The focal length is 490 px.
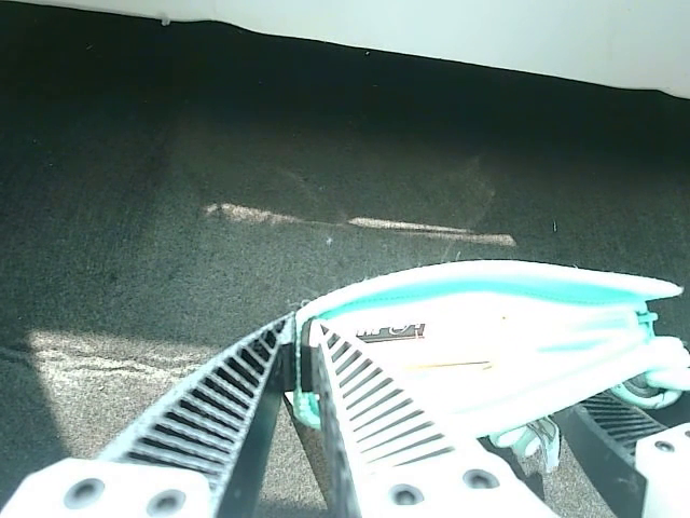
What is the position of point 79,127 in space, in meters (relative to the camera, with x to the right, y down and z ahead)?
(-0.183, -0.091, 0.335)

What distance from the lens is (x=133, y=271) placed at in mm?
306

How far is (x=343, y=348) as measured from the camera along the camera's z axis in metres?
0.119

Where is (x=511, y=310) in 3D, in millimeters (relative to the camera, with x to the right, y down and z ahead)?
(50, 15, 147)

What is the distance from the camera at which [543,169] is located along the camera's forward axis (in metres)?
0.338

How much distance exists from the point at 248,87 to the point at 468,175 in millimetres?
167

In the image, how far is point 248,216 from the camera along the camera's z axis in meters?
0.320

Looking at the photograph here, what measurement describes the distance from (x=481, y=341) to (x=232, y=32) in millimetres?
314

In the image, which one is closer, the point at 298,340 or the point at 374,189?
the point at 298,340

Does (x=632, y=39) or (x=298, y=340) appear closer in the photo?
(x=298, y=340)

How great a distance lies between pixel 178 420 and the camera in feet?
0.296

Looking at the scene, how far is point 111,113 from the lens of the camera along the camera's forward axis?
339mm

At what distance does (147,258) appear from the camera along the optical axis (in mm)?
309

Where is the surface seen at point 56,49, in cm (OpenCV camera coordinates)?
(-20.9, -15.3, 35.2)

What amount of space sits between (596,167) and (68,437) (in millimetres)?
376

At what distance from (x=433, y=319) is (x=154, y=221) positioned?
0.767ft

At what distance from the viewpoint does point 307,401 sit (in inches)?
5.04

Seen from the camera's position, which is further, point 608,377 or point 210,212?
point 210,212

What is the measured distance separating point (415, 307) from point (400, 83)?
0.255 metres

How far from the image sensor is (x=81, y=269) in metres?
0.306

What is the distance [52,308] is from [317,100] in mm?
219
